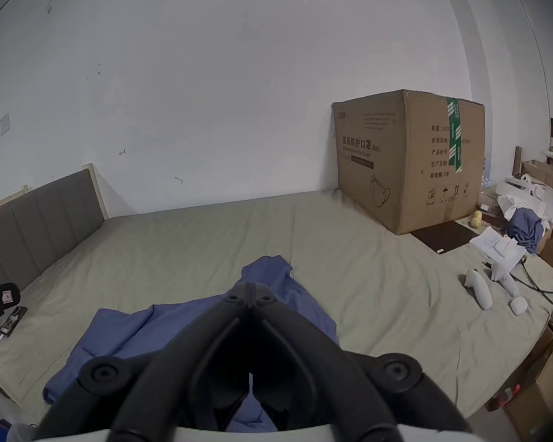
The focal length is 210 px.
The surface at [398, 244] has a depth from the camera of 65 cm.
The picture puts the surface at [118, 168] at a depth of 101 cm.
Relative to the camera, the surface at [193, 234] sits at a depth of 84 cm.
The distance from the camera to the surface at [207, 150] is 106 cm.
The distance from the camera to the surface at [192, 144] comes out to 104 cm.
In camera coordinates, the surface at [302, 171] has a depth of 119 cm.
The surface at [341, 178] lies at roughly 117 cm from the camera.
